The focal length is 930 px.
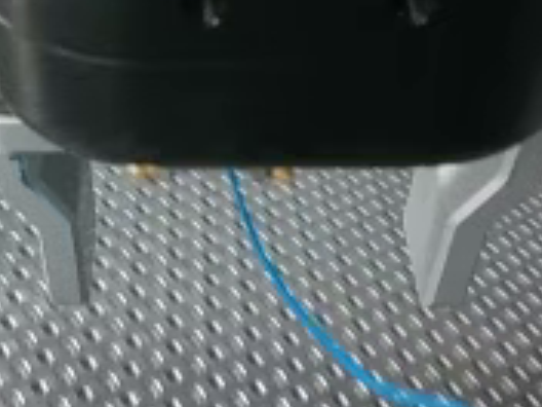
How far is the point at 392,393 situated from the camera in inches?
17.92

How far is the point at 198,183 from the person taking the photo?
0.59m

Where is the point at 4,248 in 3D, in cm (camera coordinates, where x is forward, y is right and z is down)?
(48.3, -14.0, 2.3)

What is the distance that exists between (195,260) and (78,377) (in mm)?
121

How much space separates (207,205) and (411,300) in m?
0.13

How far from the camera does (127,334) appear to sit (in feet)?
1.47

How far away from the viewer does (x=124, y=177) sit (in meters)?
0.57

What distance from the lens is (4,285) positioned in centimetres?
45.7

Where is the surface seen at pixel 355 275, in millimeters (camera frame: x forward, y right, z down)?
(541, 48, 41)

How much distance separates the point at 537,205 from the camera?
2.218 ft

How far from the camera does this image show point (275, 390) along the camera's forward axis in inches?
17.34

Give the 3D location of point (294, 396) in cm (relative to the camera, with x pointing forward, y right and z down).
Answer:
(44.3, 1.1, 9.1)

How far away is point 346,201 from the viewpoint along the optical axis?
61.4 cm

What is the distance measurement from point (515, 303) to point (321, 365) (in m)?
0.15

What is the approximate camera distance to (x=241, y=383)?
43.8 centimetres
